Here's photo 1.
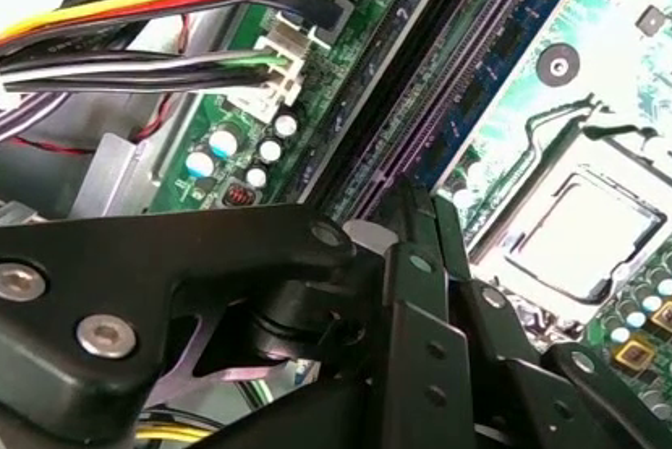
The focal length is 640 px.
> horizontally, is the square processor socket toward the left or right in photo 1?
right
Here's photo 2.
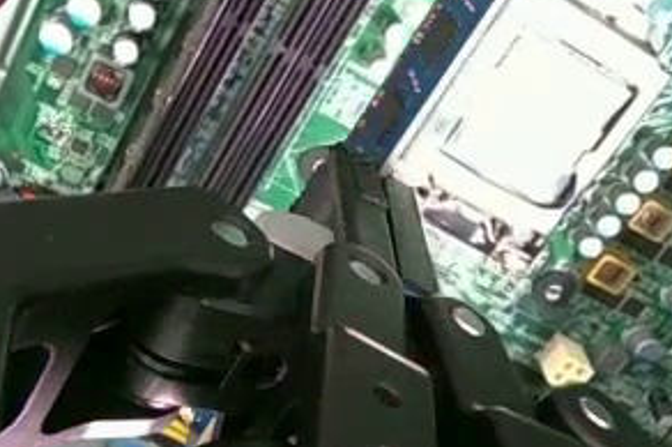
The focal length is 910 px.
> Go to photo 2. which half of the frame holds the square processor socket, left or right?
right
